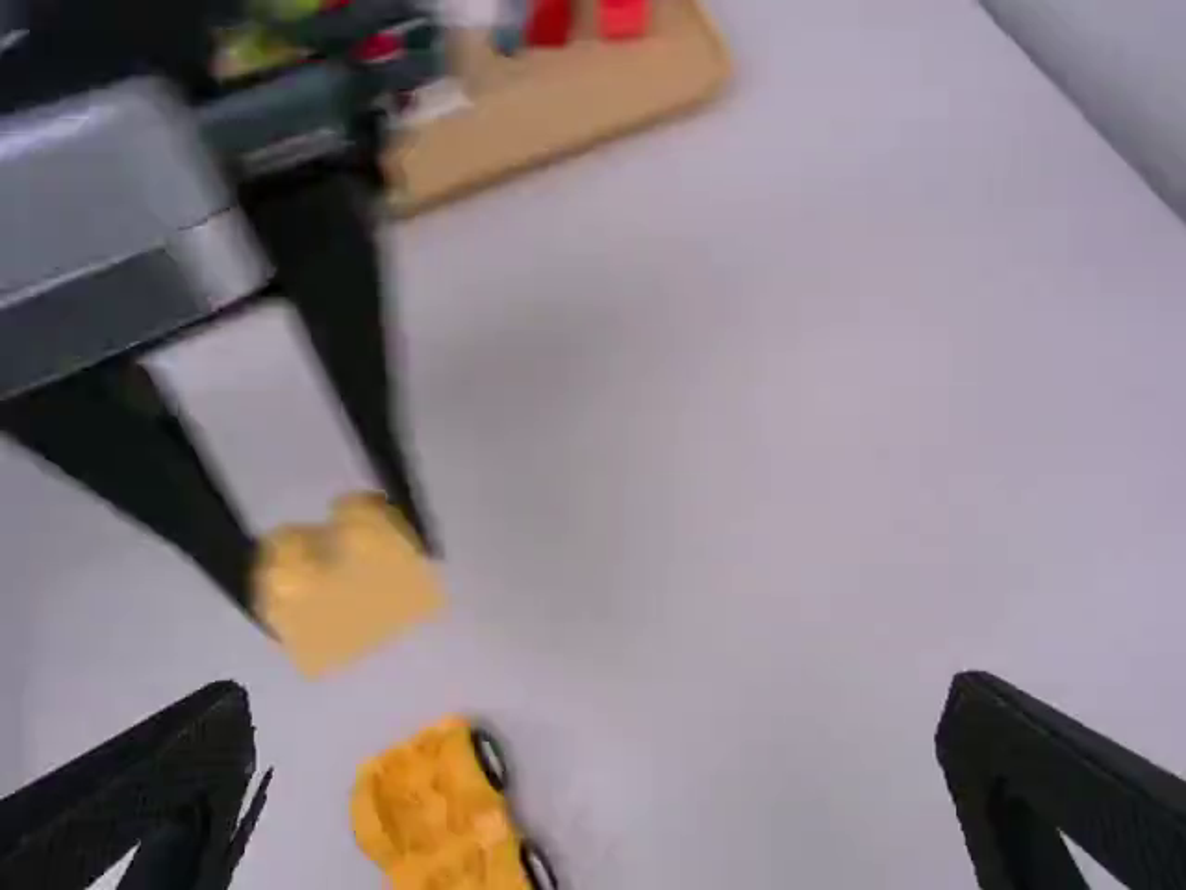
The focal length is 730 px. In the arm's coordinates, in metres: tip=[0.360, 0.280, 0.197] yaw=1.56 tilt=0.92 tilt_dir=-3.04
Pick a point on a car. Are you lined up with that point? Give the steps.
Car: at (430, 811)
Going straight down, the gripper lands at: (685, 782)
Gap right in the image ~ -0.103 m
Gap up in the image ~ -0.010 m
Image right, in the arm's axes = (cos(yaw), sin(yaw)) = (cos(1.56), sin(1.56)) = (0.011, 1.000)
Image up, in the arm's axes = (-sin(yaw), cos(yaw)) = (-1.000, 0.011)
Move = gap right * image right + gap up * image up = -0.103 * (0.011, 1.000) + (-0.010) * (-1.000, 0.011) = (0.009, -0.103) m
New position = tip + move = (0.360, 0.280) + (0.009, -0.103) = (0.369, 0.177) m
Distance to move = sqrt(0.009**2 + (-0.103)**2) = 0.103 m
Lined up (within 0.02 m)? 0.103 >= 0.02, so no
